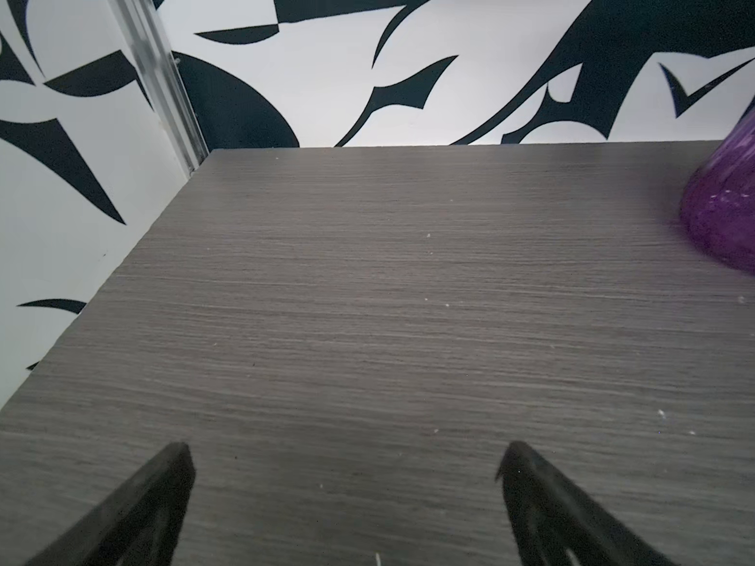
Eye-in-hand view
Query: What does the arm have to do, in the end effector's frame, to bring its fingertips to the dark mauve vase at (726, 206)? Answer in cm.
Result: 26 cm right / 3 cm up / 15 cm forward
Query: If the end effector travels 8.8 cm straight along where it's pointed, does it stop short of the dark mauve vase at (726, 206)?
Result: yep
